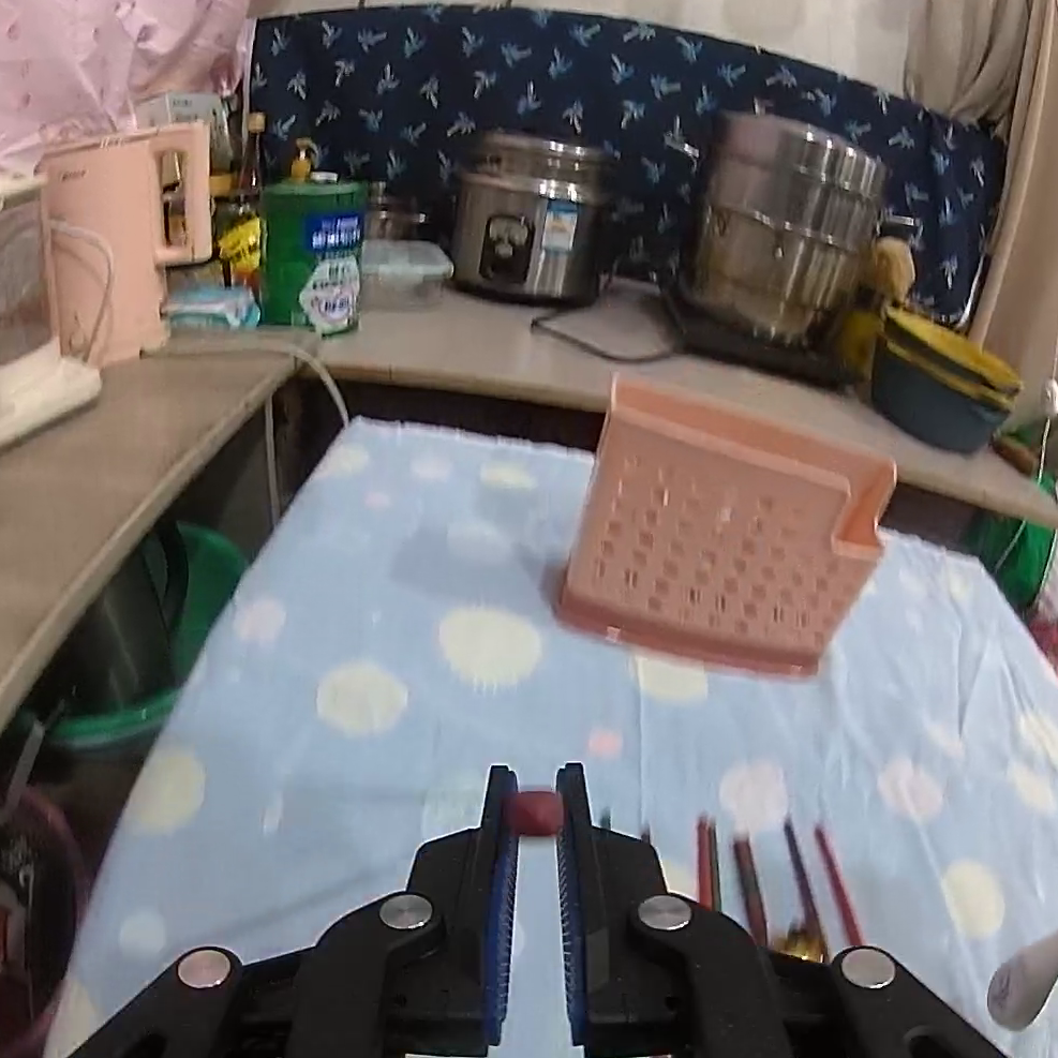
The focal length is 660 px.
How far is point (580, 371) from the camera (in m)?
0.724
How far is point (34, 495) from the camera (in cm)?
36.5
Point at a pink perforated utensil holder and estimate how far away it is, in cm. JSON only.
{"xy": [727, 538], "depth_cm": 35.7}
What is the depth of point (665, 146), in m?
0.948
